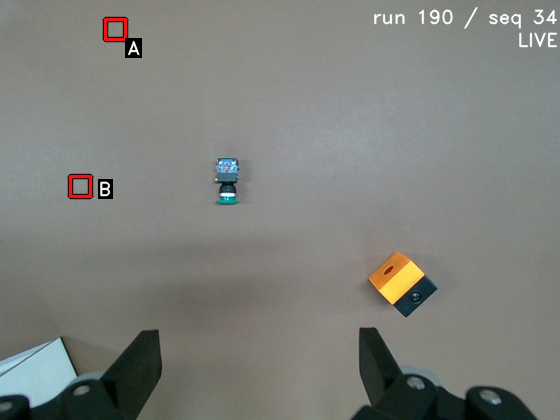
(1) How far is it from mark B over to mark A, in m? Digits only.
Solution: 0.287
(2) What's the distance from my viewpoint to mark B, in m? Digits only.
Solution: 0.617
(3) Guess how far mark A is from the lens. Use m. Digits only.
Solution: 0.590
